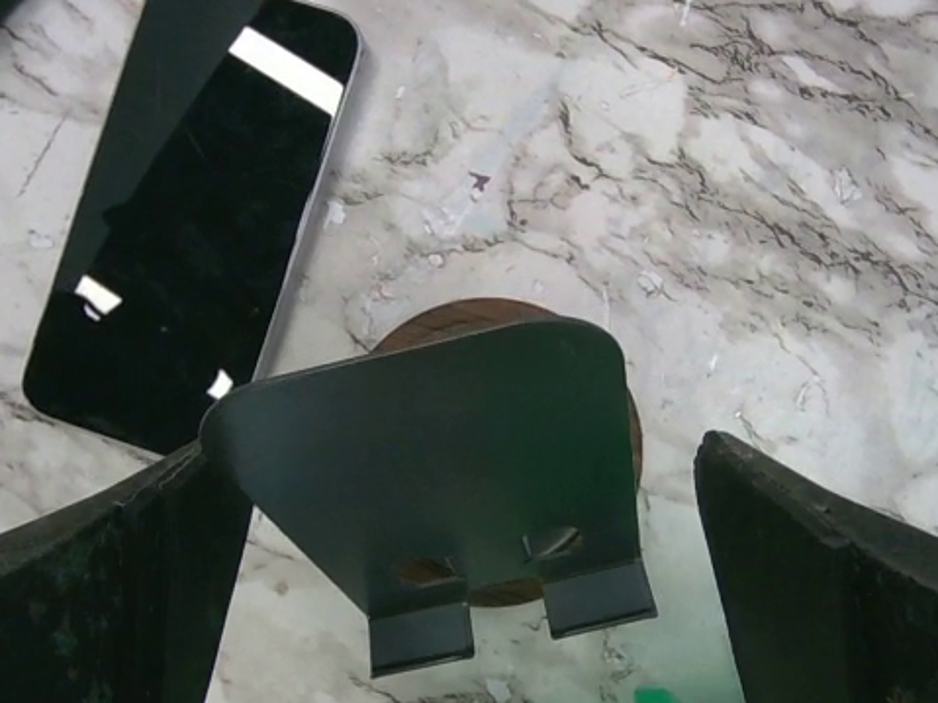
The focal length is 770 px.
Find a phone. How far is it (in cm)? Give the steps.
Location: (194, 212)
Edges: (87, 180), (300, 250)
Size in the image = sqrt((300 - 87)^2 + (250 - 180)^2) = 224 px
Physical size: about 7.0 cm
Depth = focal length * physical size / size in the image = 770 * 7.0 / 224 = 24.1 cm
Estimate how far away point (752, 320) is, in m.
0.239
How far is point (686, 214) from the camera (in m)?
0.241
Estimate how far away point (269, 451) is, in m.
0.119
